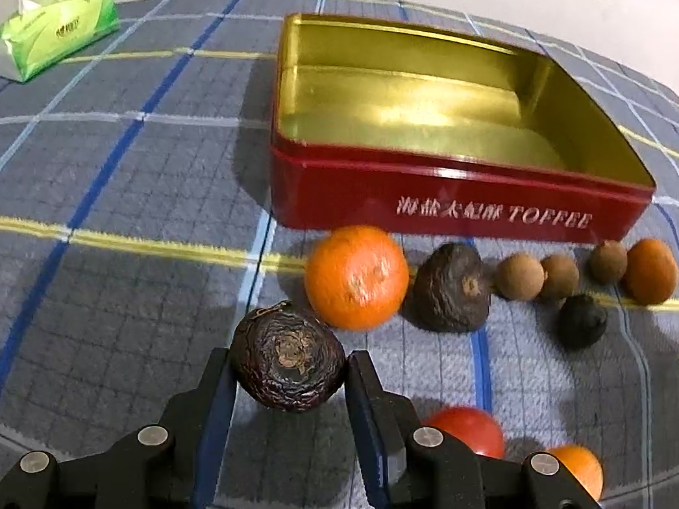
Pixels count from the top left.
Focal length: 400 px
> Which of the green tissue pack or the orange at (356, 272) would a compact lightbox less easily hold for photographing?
the green tissue pack
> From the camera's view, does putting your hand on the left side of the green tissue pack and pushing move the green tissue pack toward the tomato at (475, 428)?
yes
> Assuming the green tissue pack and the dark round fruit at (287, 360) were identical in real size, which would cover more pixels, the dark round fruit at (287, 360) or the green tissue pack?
the dark round fruit
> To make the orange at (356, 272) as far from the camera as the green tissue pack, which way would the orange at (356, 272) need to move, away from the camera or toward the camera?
away from the camera
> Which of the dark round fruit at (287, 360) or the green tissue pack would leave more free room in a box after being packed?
the dark round fruit
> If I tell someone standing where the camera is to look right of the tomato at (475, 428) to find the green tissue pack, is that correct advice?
no
